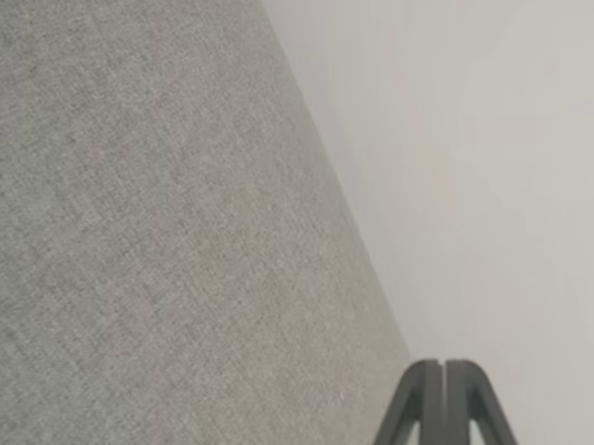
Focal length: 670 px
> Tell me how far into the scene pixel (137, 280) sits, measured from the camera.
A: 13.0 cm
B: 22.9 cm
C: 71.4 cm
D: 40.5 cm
B
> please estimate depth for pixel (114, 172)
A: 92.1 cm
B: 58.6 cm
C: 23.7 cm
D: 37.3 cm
C
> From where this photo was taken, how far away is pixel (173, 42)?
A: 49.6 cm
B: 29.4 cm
B
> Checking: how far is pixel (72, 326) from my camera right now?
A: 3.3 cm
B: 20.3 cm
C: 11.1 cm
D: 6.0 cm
B
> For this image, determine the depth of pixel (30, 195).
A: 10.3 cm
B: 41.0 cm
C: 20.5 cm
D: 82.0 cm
C
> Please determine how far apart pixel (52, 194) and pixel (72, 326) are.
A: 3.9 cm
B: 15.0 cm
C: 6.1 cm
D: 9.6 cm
A
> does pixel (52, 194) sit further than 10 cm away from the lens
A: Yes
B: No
A
